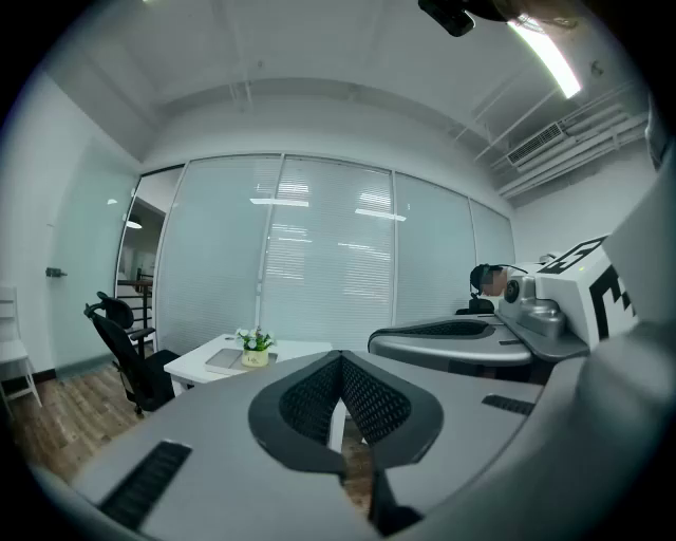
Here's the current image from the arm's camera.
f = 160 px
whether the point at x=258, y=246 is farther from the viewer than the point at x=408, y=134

Nope

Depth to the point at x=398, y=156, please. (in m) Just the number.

1.49

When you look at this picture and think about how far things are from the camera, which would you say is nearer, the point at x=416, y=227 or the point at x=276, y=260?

point at x=276, y=260

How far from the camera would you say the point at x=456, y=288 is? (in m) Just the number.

1.42

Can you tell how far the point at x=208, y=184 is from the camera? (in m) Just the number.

1.19

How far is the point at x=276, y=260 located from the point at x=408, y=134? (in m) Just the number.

2.19

